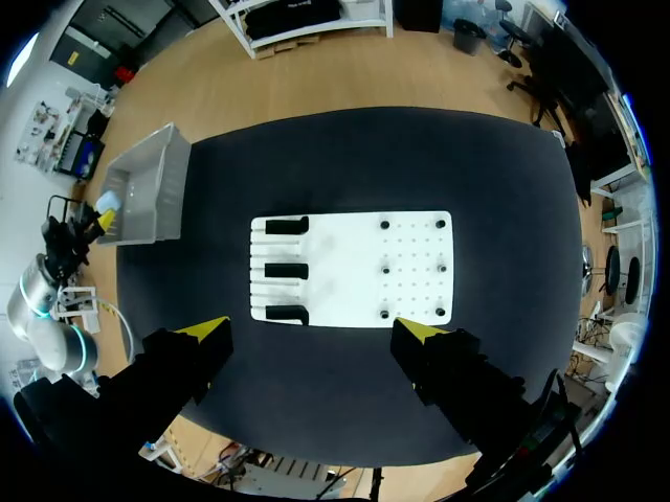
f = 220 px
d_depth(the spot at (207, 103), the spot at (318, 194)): 108 cm
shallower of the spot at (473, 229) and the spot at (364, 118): The spot at (473, 229)
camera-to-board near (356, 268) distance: 30 cm
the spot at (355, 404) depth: 28 cm
